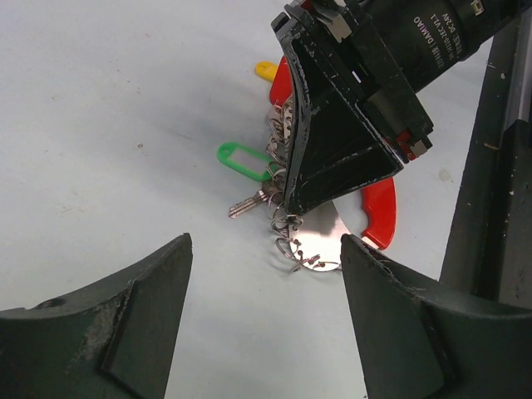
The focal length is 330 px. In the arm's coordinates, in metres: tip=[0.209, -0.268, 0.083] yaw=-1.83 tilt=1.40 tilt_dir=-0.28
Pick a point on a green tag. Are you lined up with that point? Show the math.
Green tag: pixel (250, 162)
Spot straight below the gripper: (252, 285)
Gap right in the picture ~ -0.004 m
Gap up in the picture ~ 0.099 m
Picture right, in the arm's axes = (cos(yaw), sin(yaw)) = (cos(-1.83), sin(-1.83)) = (-0.256, -0.967)
Picture up, in the arm's axes = (-sin(yaw), cos(yaw)) = (0.967, -0.256)
Move = gap right * picture right + gap up * picture up = -0.004 * (-0.256, -0.967) + 0.099 * (0.967, -0.256) = (0.097, -0.021) m
New position = tip + move = (0.209, -0.268) + (0.097, -0.021) = (0.306, -0.289) m
Distance to move = sqrt(0.097**2 + (-0.021)**2) = 0.099 m
Lined up (within 0.02 m)? 0.099 >= 0.02, so no
